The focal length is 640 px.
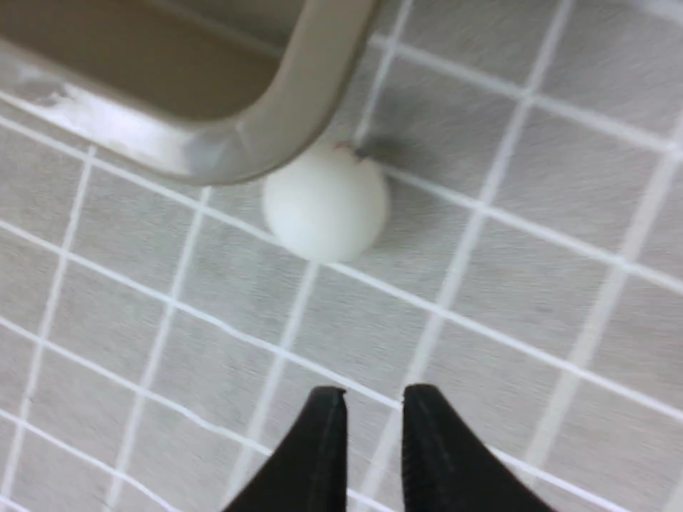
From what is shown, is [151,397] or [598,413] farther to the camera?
[151,397]

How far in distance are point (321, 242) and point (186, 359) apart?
0.085 m

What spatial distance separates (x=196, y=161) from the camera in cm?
15.1

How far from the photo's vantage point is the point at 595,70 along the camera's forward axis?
213 millimetres

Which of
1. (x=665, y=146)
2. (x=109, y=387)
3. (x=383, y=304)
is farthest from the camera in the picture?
(x=109, y=387)

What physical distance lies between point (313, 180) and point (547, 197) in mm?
81

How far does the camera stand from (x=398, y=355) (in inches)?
9.45

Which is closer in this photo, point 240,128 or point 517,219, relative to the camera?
point 240,128

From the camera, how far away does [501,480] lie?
0.268 ft

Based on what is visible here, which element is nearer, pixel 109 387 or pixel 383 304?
pixel 383 304

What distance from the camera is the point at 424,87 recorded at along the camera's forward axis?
22.7 cm

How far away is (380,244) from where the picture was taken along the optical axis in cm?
23.7

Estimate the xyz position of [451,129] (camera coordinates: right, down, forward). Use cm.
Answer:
(3.8, -4.4, 22.6)

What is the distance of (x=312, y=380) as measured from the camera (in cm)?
25.0

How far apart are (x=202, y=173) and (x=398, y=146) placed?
0.321ft

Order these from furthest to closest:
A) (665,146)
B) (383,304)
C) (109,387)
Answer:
(109,387) > (383,304) > (665,146)

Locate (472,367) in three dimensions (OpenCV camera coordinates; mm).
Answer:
(48, 41, 234)

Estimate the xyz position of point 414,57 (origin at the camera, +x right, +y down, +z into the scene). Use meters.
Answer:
(0.025, -0.069, 0.226)

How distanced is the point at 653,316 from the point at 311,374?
12.4cm

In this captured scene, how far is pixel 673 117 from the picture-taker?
8.23 inches

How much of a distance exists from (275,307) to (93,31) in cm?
11.3

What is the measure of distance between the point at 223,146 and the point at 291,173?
0.059 m

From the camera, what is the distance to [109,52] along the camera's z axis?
0.597 ft
